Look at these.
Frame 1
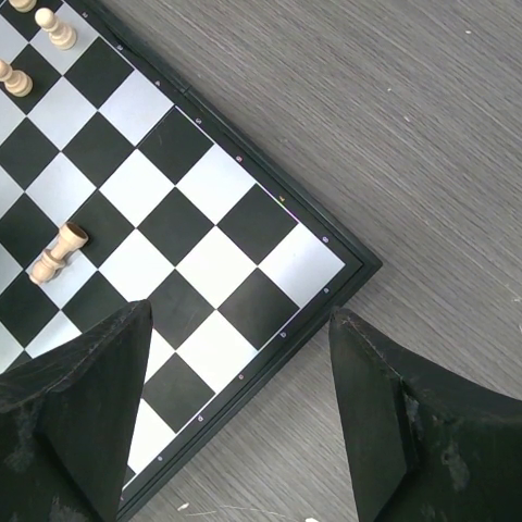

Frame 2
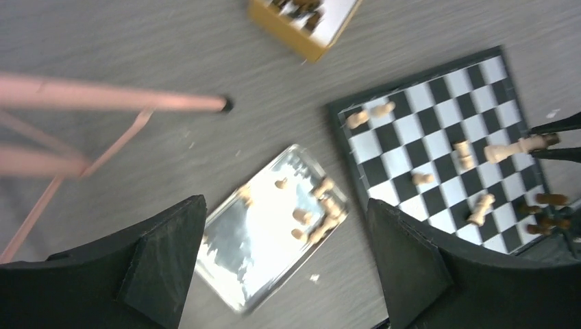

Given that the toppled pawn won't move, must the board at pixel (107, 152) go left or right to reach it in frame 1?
left
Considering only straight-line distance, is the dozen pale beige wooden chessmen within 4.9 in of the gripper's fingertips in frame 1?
nope
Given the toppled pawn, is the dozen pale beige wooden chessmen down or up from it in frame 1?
down
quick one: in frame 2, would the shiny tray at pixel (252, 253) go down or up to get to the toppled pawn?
up
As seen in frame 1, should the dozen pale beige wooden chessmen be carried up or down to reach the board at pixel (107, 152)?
up
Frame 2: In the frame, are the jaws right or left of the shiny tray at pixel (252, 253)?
right
